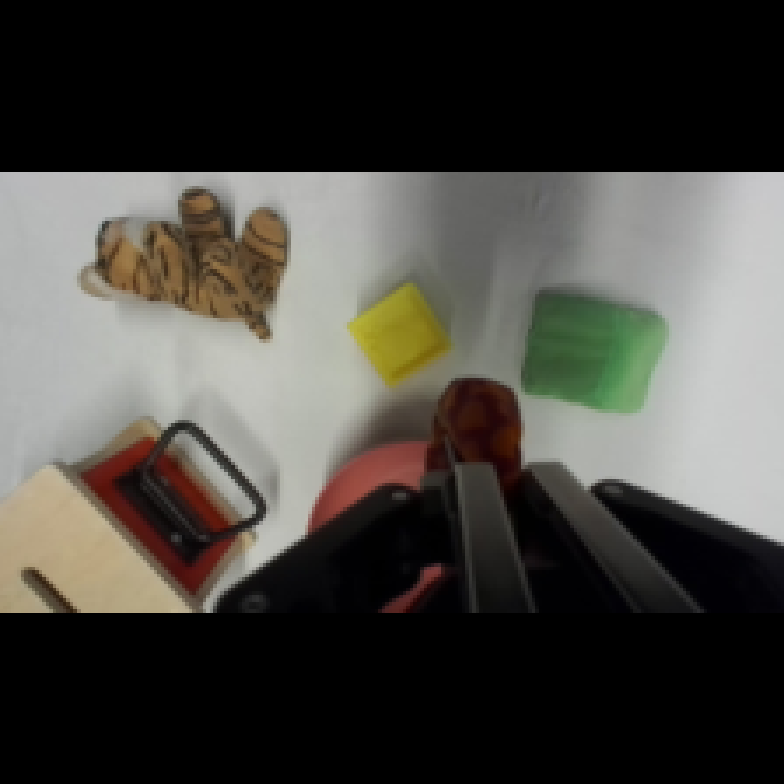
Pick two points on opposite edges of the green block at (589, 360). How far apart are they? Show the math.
Physical span ≈ 7.5 cm
Edge pixels: (580, 403), (604, 300)
Span in pixels = √((604 - 580)² + (403 - 300)²) = 106 px
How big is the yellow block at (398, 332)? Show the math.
Physical span ≈ 5.4 cm
Edge pixels: (379, 304), (422, 368)
Span in pixels = √((422 - 379)² + (368 - 304)²) = 77 px
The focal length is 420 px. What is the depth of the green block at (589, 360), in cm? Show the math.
Distance from the camera = focal length · physical span / span in pixels = 420 · 7.5 / 106 = 29.7 cm
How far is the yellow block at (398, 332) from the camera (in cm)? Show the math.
Distance from the camera = focal length · physical span / span in pixels = 420 · 5.4 / 77 = 29.5 cm
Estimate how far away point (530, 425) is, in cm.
35.7
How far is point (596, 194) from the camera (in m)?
0.32
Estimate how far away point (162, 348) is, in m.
0.36
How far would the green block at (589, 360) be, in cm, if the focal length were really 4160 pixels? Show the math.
Distance from the camera = focal length · physical span / span in pixels = 4160 · 7.5 / 106 = 294.3 cm
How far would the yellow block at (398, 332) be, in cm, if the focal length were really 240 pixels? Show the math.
Distance from the camera = focal length · physical span / span in pixels = 240 · 5.4 / 77 = 16.8 cm
